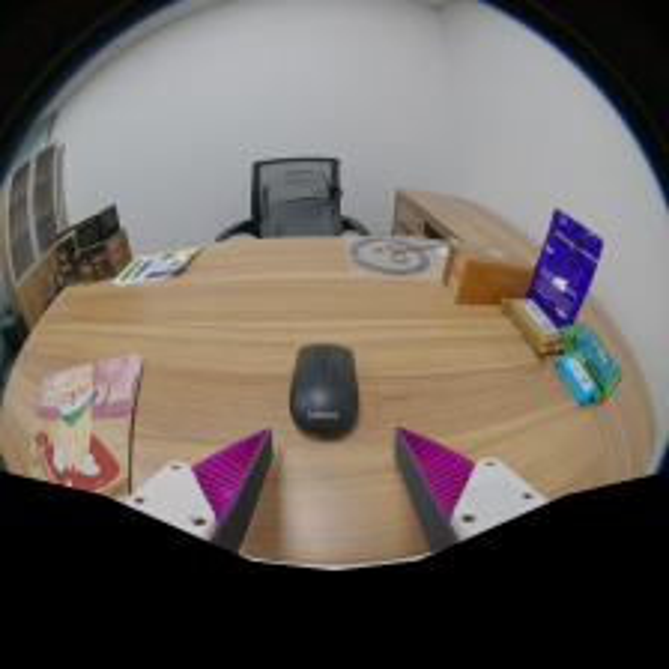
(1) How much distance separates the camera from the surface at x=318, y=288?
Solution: Approximately 38.5 centimetres.
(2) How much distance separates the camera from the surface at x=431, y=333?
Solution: Approximately 31.9 centimetres.
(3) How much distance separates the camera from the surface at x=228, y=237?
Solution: Approximately 99.3 centimetres.
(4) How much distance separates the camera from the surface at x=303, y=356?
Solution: Approximately 25.5 centimetres.
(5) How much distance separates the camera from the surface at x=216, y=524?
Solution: Approximately 6.4 centimetres.
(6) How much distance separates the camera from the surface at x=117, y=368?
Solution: Approximately 24.3 centimetres.
